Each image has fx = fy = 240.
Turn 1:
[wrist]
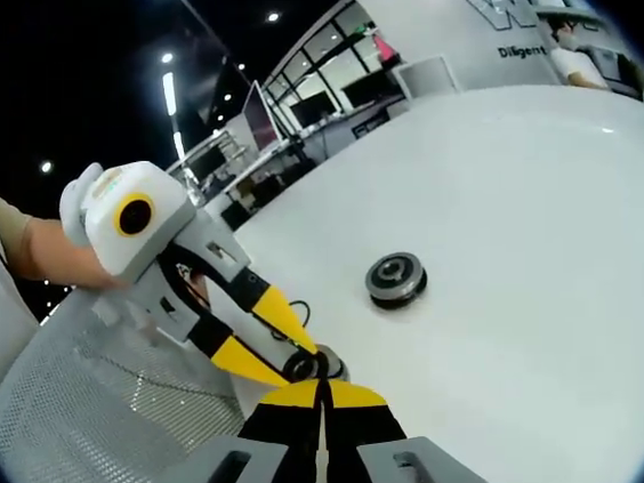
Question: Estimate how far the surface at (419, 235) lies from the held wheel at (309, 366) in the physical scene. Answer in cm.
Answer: 14.9

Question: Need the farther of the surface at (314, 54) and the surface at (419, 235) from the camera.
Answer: surface at (314, 54)

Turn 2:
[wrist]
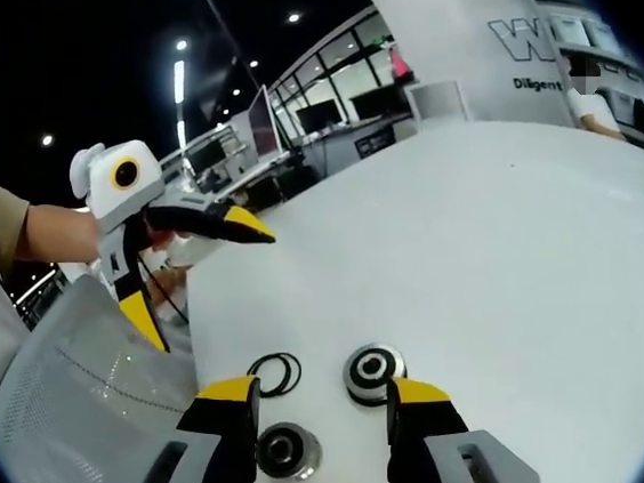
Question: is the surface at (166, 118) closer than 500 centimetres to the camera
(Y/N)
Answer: Y

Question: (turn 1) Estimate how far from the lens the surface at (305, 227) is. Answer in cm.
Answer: 35.9

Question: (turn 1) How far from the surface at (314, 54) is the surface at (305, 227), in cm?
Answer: 409.5

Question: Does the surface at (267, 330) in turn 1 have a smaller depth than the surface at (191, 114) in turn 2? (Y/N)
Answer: Y

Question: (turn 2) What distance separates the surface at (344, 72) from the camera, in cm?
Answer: 313.7

